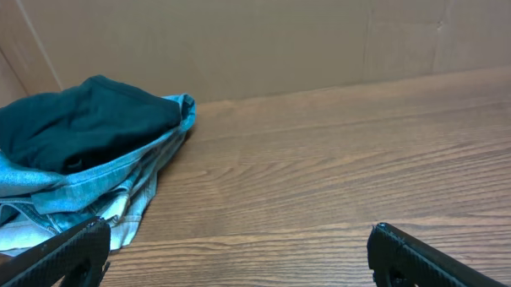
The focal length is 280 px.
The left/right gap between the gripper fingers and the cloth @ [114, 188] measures 0.140 m left.
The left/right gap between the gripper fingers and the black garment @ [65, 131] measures 0.201 m left.
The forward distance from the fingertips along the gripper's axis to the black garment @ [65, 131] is 0.211 m.
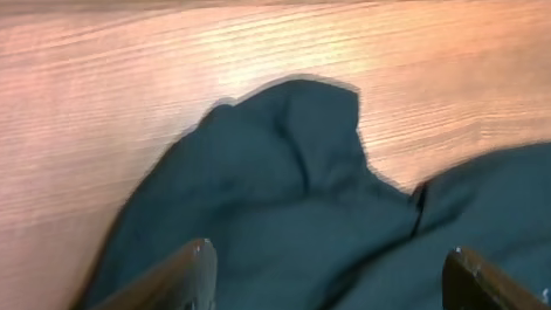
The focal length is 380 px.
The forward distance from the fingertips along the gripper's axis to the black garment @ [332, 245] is 0.192 m.
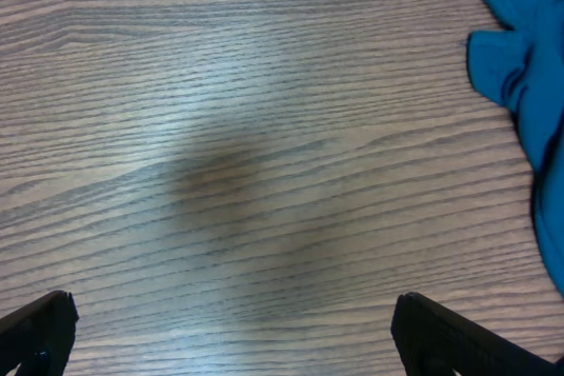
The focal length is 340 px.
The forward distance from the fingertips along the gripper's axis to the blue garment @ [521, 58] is 0.149 m.
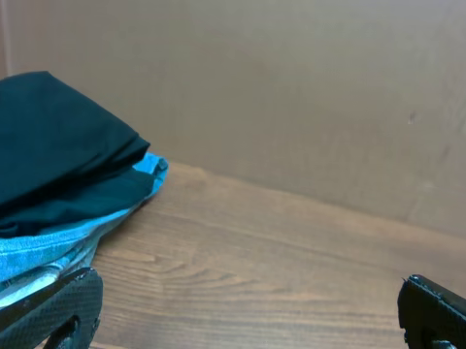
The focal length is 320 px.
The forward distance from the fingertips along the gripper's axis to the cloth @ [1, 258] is 0.129 m.
